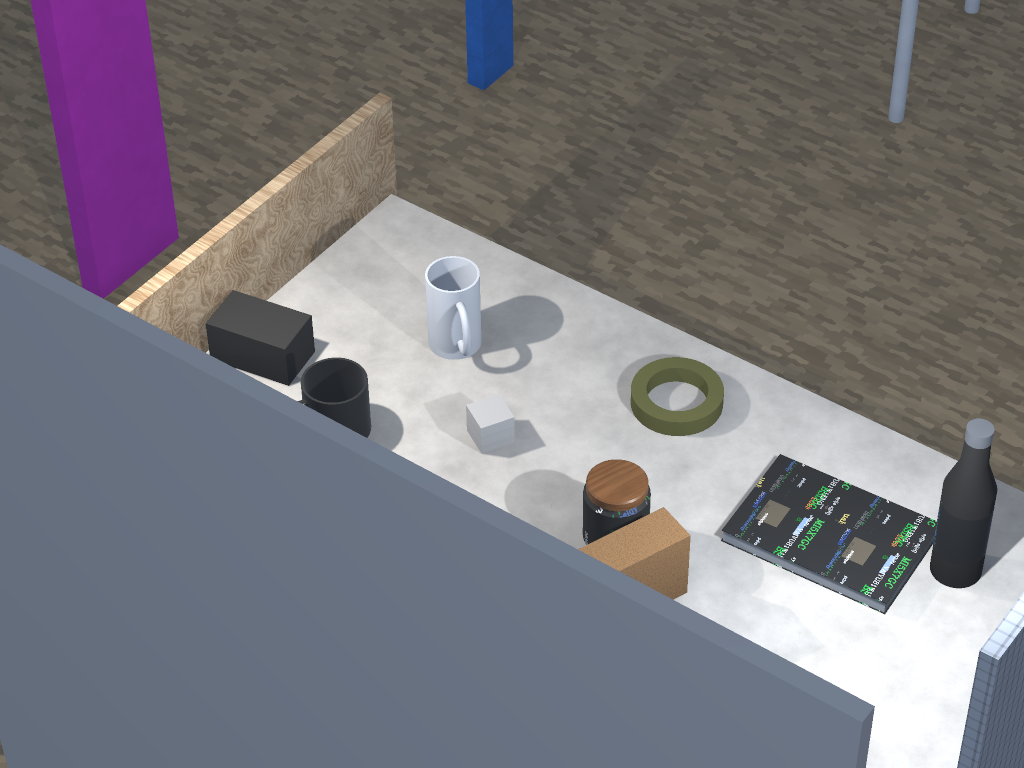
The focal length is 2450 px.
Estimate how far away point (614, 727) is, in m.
2.201
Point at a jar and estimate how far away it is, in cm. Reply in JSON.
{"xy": [613, 498], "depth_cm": 277.9}
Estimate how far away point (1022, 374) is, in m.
3.989
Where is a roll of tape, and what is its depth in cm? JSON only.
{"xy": [677, 419], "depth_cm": 297.0}
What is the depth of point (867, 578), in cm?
279.2
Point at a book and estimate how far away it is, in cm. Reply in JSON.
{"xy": [831, 533], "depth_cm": 284.2}
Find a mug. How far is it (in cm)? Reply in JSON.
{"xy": [338, 392], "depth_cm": 301.0}
